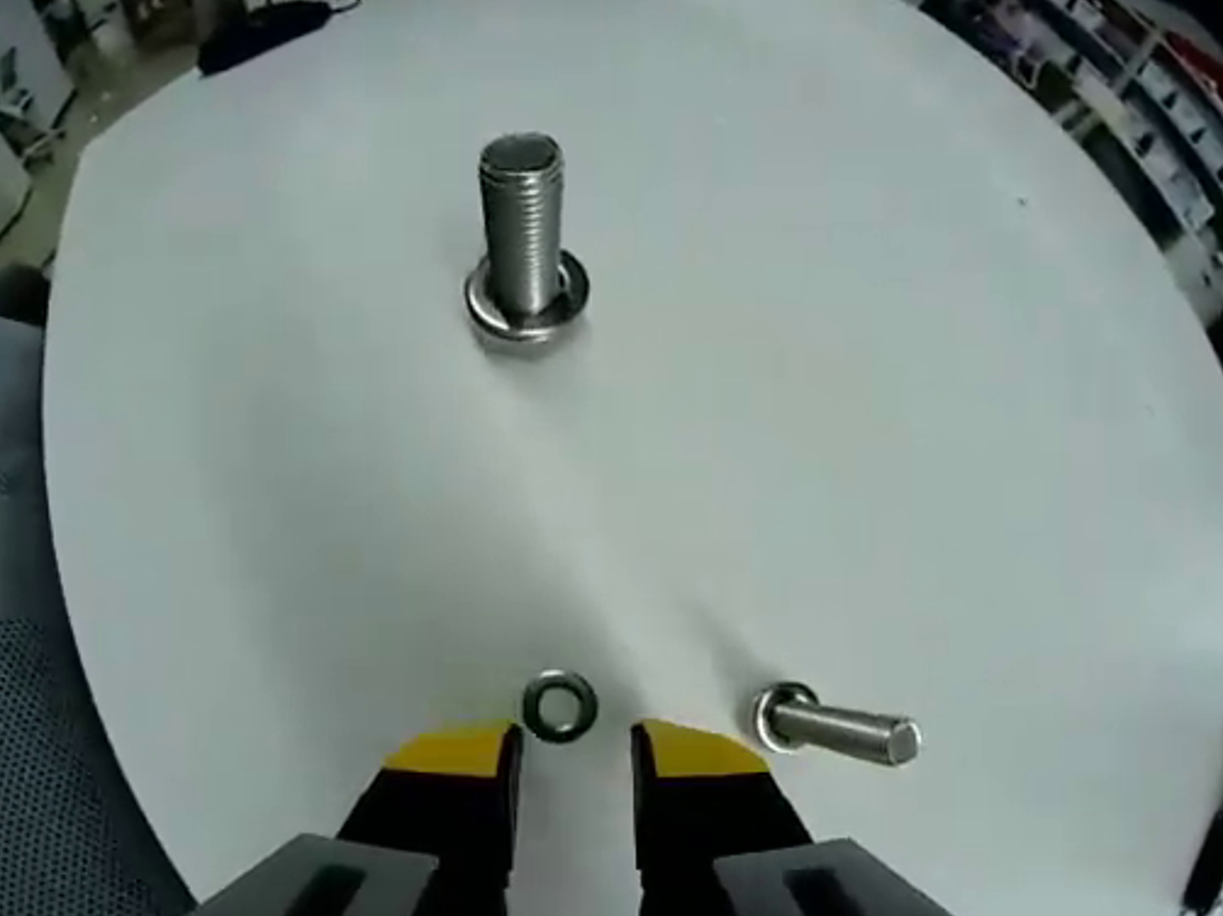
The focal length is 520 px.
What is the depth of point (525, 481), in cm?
14.1
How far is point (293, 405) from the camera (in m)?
0.145
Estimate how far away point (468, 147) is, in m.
0.180
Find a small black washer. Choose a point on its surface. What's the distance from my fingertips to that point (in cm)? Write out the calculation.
Where the fingertips would meet: pixel (598, 710), depth ≈ 12.8 cm
Small black washer: pixel (556, 680), depth ≈ 12.6 cm
Forward = object depth − fingertip depth = 12.6 − 12.8 = -0.2 cm
Right of the fingertips ≈ -1.1 cm
Down from the fingertips ≈ -0.9 cm
Total distance = √(forward² + right² + down²) = √((-0.2)² + (-1.1)² + (-0.9)²) = 1.4 cm
